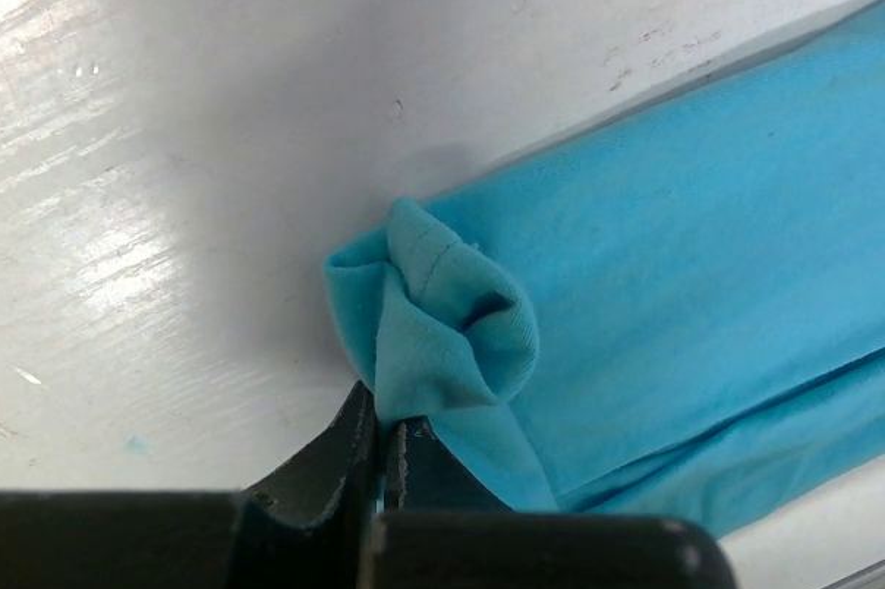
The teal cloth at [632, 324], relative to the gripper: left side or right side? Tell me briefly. Measured against the claw, the teal cloth at [632, 324] lies right.
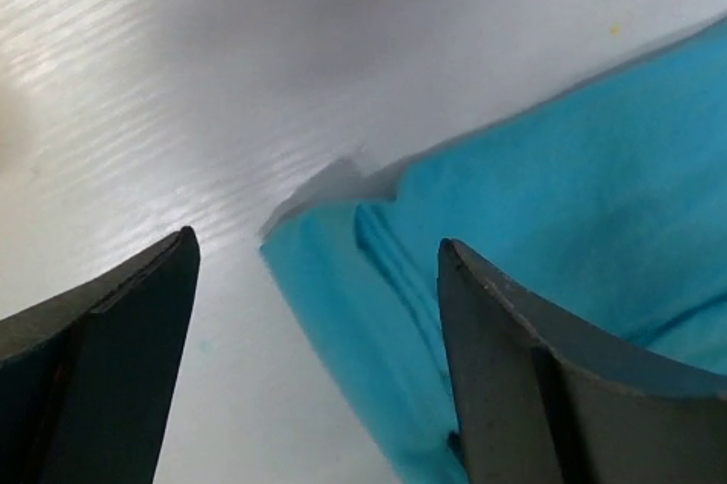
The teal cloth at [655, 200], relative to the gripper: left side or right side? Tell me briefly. Measured against the claw, the teal cloth at [655, 200] lies right.
